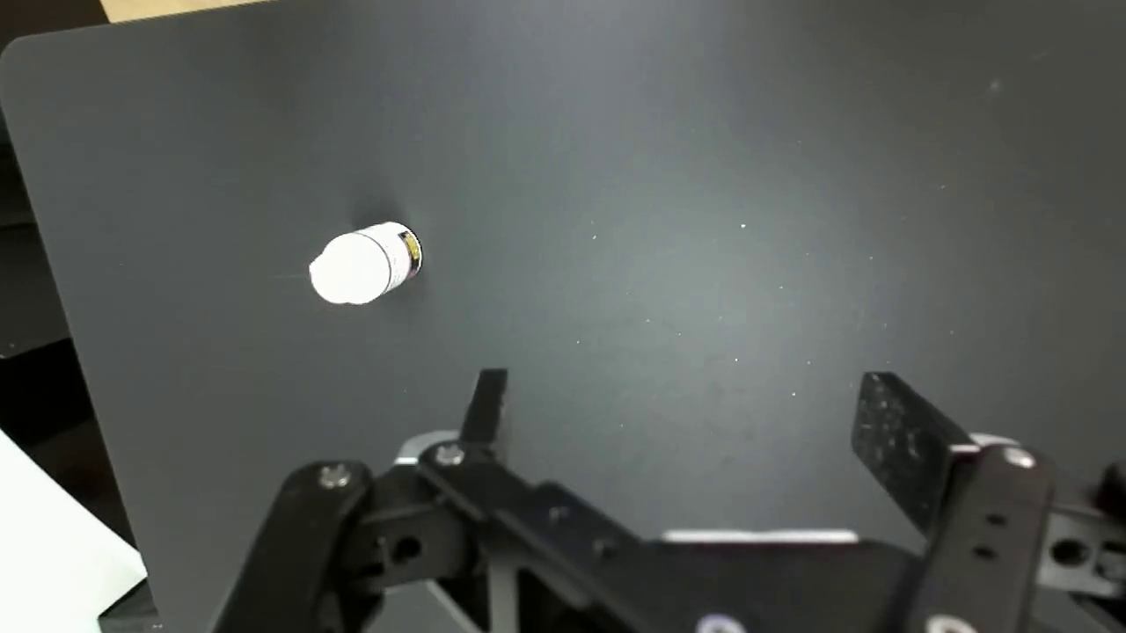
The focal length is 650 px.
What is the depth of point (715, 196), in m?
0.519
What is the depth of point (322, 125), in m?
0.564
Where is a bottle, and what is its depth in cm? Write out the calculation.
Location: (368, 263)
Edge pixels: (348, 233), (383, 294)
Apparent span = √((383 − 348)² + (294 − 233)²) = 70 px
Actual span ≈ 5.6 cm
Distance = focal length × actual span / apparent span = 650 × 5.6 / 70 = 52.0 cm
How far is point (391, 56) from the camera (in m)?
0.535
